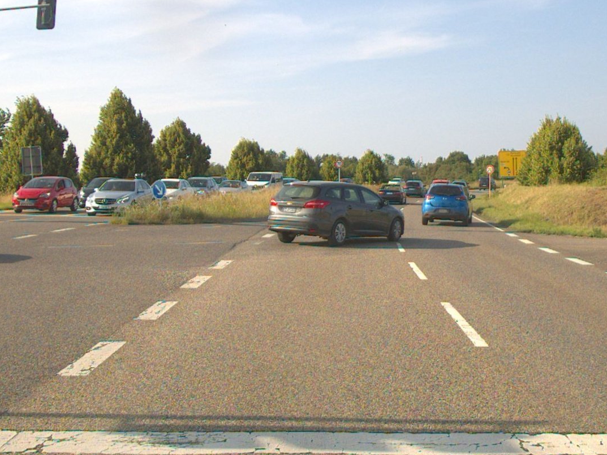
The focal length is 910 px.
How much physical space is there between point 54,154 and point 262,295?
195 feet

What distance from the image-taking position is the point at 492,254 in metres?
20.0

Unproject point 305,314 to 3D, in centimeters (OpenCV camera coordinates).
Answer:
(2, 97, 1072)

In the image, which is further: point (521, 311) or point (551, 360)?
point (521, 311)

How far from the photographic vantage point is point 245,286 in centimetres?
1336

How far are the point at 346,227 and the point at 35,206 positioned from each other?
20.1 meters

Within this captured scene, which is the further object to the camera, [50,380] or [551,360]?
[551,360]

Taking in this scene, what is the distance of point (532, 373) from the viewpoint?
7463mm

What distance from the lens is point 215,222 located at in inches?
1231

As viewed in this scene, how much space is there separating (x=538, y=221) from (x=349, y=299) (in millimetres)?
22370

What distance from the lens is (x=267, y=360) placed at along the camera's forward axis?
7.95 m

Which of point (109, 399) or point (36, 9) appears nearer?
point (109, 399)

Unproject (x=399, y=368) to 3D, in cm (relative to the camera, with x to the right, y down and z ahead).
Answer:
(81, 113, 768)

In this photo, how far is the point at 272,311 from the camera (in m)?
11.0

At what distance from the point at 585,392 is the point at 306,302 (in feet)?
17.6

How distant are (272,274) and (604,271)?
244 inches

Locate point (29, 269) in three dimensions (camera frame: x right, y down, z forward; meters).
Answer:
(-4.62, 0.67, 15.67)

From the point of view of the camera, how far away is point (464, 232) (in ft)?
94.6

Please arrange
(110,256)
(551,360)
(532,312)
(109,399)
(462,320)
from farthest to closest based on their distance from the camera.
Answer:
(110,256) → (532,312) → (462,320) → (551,360) → (109,399)

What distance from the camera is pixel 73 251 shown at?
19602mm

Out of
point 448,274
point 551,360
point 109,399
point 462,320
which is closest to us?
point 109,399

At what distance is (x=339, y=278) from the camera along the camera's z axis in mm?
14577

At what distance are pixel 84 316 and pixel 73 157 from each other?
6219cm
